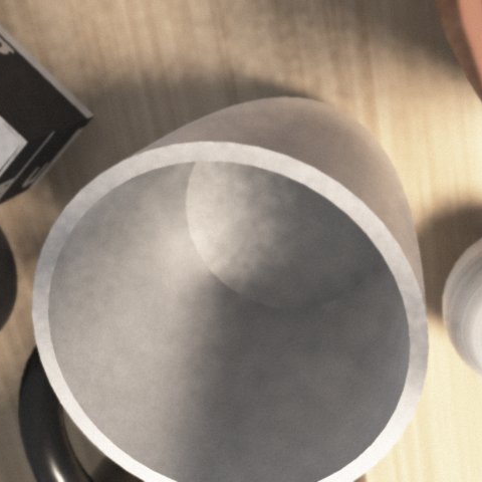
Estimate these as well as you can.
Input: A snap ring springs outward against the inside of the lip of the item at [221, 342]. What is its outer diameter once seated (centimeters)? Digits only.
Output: 7
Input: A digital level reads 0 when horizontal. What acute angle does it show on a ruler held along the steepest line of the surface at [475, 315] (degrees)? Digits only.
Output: 49
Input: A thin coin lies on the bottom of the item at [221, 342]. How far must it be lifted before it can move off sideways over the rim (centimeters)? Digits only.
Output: 8
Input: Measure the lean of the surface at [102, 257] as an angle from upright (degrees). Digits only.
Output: 1
